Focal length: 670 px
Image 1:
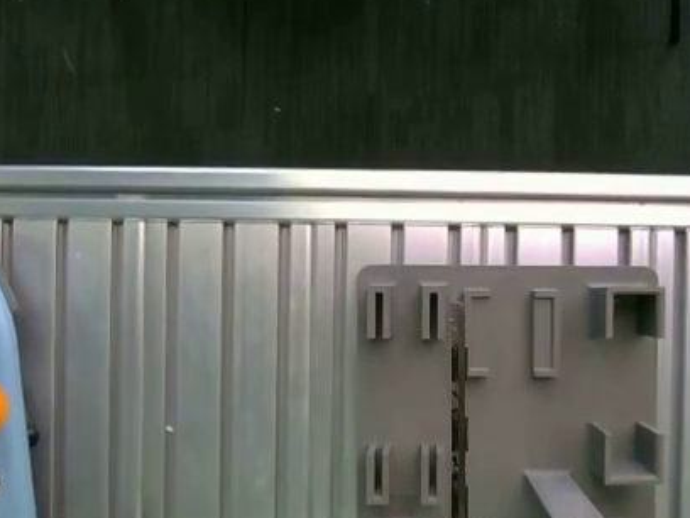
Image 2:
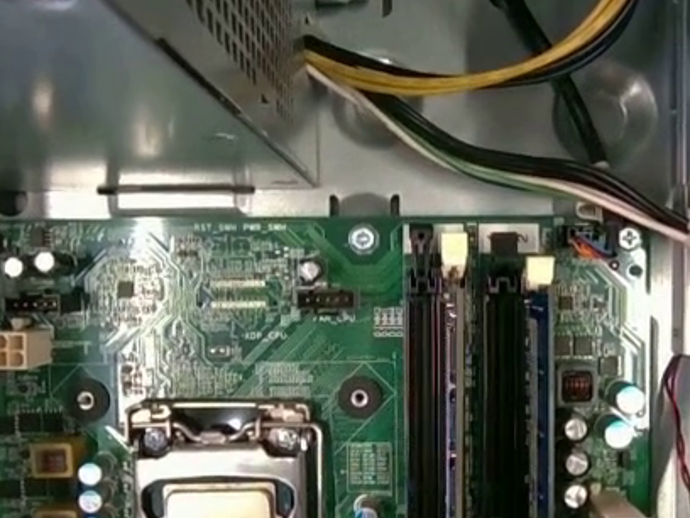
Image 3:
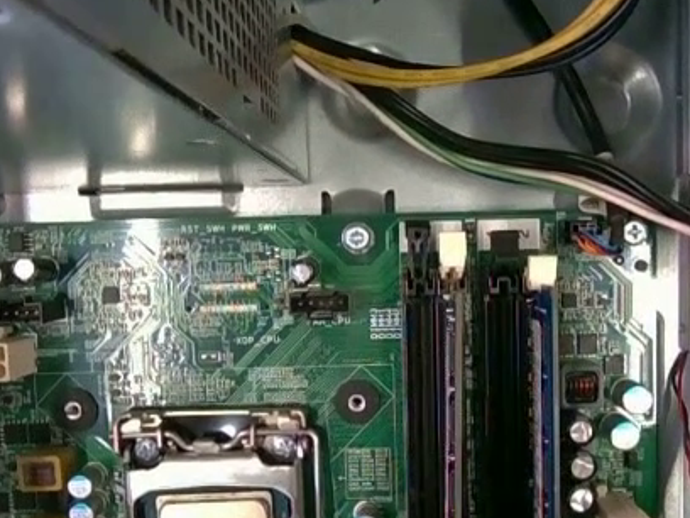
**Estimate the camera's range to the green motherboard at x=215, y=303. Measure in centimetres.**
18.1 centimeters.

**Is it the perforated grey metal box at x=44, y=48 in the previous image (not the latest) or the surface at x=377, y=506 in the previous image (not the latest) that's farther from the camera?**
The surface at x=377, y=506 in the previous image (not the latest).

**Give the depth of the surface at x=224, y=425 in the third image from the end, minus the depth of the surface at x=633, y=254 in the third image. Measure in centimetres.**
30.4 centimeters.

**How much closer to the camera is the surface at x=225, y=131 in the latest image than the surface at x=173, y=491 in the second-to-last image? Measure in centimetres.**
7.9 centimeters.

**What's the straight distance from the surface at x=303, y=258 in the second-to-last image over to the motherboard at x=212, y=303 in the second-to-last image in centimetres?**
3.1 centimeters.

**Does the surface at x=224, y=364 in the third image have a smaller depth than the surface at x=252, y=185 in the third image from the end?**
Yes.

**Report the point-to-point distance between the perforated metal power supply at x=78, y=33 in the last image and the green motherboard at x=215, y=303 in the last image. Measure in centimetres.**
12.8 centimeters.

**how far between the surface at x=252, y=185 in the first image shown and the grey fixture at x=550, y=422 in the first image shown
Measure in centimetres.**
26.4 centimeters.

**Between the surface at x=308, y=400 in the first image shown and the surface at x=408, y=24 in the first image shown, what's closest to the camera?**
The surface at x=308, y=400 in the first image shown.

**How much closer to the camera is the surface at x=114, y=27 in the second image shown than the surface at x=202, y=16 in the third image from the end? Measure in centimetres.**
128.0 centimeters.

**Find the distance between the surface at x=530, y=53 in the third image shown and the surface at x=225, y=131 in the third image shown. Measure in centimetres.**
6.7 centimeters.

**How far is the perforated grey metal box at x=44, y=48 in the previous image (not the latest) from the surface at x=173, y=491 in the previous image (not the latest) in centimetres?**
14.0 centimeters.

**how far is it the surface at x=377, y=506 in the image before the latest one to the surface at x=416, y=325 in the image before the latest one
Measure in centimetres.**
5.2 centimeters.

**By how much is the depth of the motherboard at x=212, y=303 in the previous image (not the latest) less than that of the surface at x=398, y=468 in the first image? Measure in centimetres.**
26.5 centimeters.

